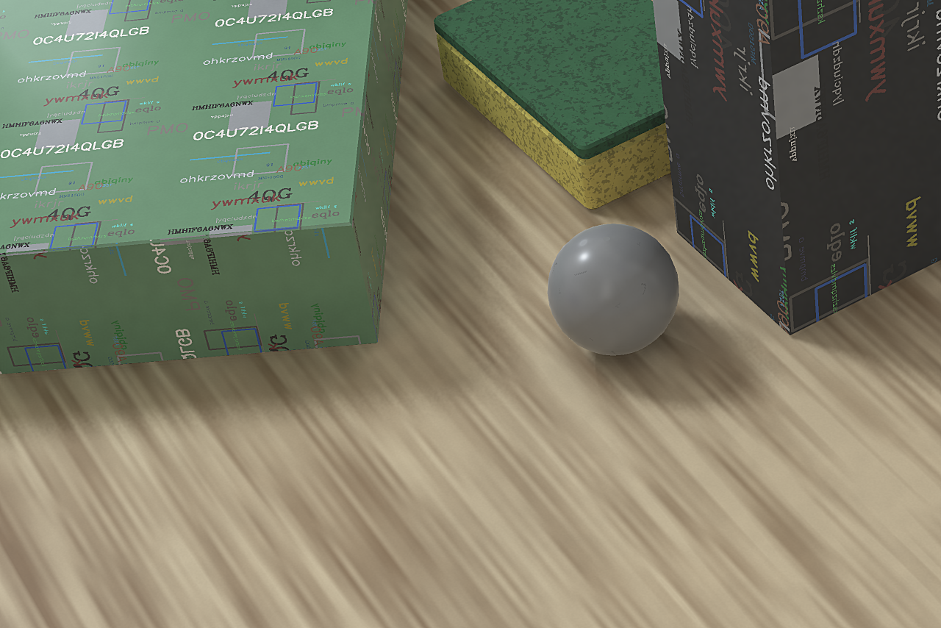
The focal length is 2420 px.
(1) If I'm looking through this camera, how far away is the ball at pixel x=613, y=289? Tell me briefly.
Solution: 765 mm.
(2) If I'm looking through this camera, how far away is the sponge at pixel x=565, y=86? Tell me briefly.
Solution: 862 mm.
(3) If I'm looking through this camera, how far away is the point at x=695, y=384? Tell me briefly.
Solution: 779 mm.
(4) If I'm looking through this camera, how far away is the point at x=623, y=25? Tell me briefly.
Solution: 886 mm.
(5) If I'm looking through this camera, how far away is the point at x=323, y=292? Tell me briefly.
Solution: 800 mm.
